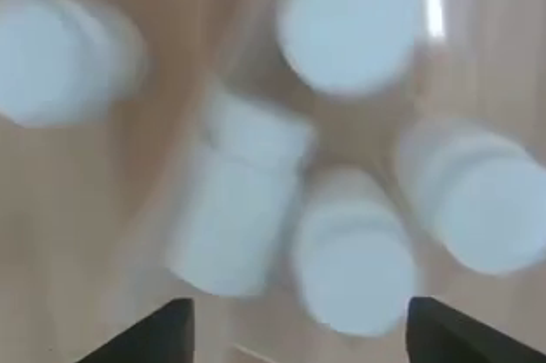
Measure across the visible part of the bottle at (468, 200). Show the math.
Actual size: about 3.5 cm
Edges: (433, 236), (521, 148)
Size in pixels = sqrt((521 - 433)^2 + (236 - 148)^2) = 124 px
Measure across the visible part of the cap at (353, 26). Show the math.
Actual size: about 3.7 cm
Edges: (279, 26), (421, 26)
Size in pixels = 421 - 279 = 142 px
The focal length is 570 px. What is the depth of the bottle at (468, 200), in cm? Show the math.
Depth = focal length * actual size / size in pixels = 570 * 3.5 / 124 = 16.1 cm
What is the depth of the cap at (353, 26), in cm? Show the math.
Depth = focal length * actual size / size in pixels = 570 * 3.7 / 142 = 14.9 cm
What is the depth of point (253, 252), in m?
0.205
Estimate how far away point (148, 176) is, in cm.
24.3
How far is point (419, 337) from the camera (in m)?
0.100
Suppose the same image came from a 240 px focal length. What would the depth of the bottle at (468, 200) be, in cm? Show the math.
Depth = focal length * actual size / size in pixels = 240 * 3.5 / 124 = 6.8 cm
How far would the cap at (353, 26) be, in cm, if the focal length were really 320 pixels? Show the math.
Depth = focal length * actual size / size in pixels = 320 * 3.7 / 142 = 8.3 cm
